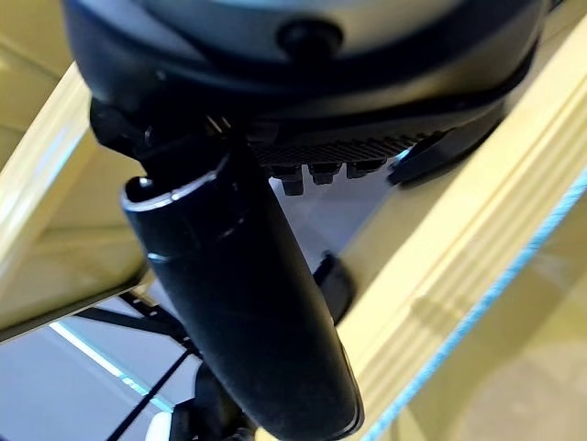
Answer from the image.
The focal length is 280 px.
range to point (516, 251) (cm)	23
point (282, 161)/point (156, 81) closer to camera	point (156, 81)
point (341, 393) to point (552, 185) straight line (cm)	27
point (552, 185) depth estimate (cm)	23
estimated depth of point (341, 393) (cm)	7
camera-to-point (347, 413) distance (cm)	8
